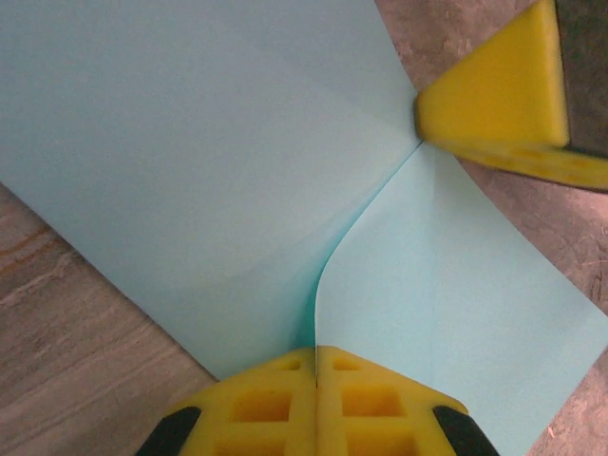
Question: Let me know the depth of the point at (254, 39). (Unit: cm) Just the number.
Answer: 8.7

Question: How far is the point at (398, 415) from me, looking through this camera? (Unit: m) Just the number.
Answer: 0.064

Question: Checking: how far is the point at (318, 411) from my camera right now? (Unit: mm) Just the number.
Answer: 62

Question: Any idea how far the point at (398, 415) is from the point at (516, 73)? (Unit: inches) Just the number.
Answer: 3.2

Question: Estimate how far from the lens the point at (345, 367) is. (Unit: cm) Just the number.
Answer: 8.0

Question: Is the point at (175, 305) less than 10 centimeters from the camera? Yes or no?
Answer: yes

